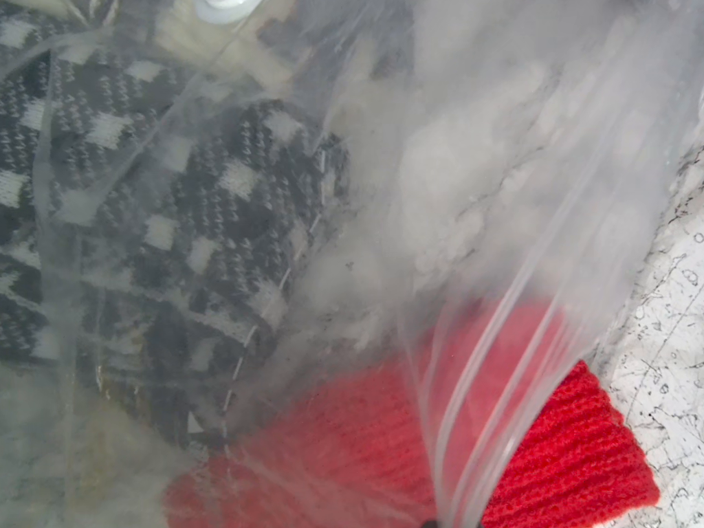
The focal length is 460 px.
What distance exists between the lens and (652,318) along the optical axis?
224mm

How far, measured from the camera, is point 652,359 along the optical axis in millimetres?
221

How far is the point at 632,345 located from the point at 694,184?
3.65 inches

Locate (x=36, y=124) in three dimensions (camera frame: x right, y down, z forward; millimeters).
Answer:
(-150, -63, 258)

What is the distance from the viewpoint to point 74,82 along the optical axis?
0.840 ft

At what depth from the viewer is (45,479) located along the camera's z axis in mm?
298

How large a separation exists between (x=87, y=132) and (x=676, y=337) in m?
0.315

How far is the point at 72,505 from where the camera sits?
0.291m

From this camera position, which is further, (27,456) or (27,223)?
(27,456)

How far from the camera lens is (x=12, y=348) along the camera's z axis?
0.278m

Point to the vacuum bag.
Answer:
(487, 133)

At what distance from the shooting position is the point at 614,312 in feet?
0.750

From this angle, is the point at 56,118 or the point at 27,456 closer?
the point at 56,118

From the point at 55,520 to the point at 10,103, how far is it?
21.2cm

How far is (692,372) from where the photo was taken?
0.706 feet

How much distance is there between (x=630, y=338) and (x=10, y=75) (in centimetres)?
34.0

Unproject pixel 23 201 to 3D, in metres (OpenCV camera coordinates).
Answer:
(-0.158, -0.028, 0.260)
